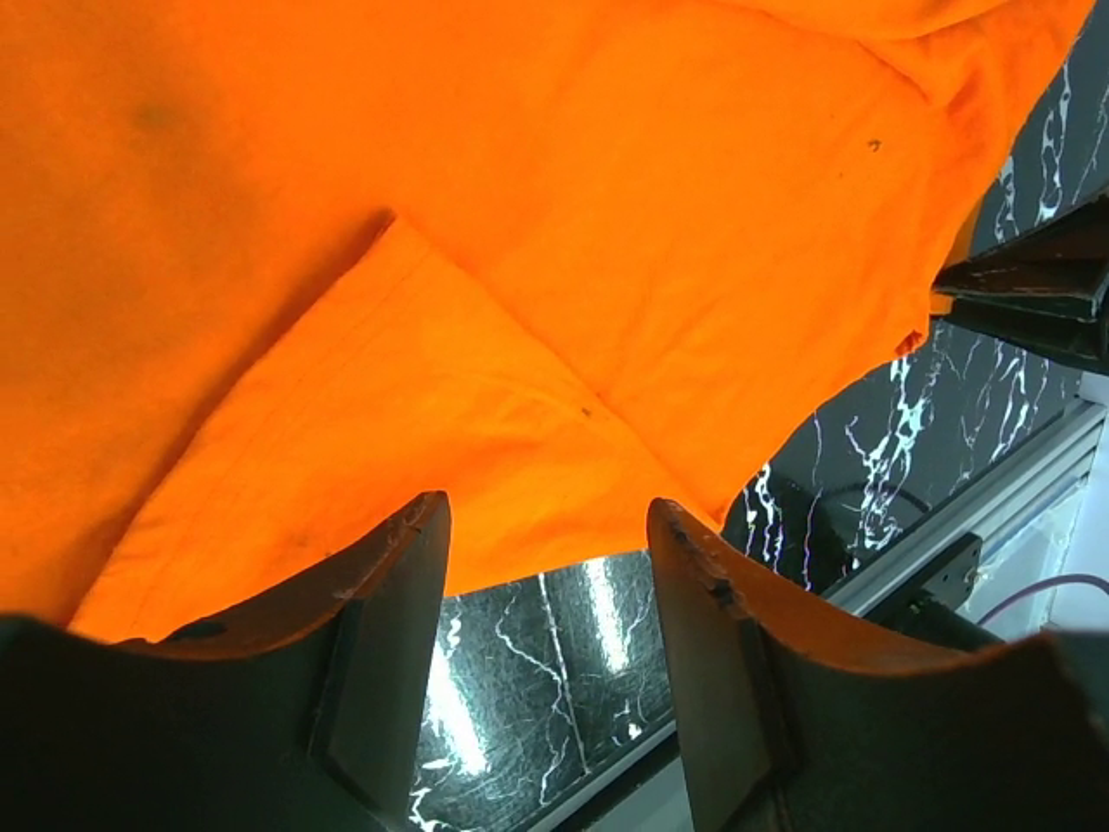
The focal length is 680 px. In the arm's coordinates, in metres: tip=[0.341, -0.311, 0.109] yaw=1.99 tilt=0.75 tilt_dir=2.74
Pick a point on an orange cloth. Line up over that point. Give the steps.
Orange cloth: at (680, 215)
Spot straight below the gripper: (392, 393)
Gap right in the image ≈ 0.120 m
Gap up in the image ≈ 0.051 m
Image right, in the arm's axes = (cos(yaw), sin(yaw)) = (cos(1.99), sin(1.99)) = (-0.407, 0.913)
Image up, in the arm's axes = (-sin(yaw), cos(yaw)) = (-0.913, -0.407)
Move = gap right · image right + gap up · image up = 0.120 · (-0.407, 0.913) + 0.051 · (-0.913, -0.407) = (-0.095, 0.089) m
Goal = tip + move = (0.341, -0.311) + (-0.095, 0.089) = (0.246, -0.222) m
Distance to move = √((-0.095)² + 0.089²) = 0.130 m
Lined up before the move (within 0.02 m)? 0.130 ≥ 0.02, so no
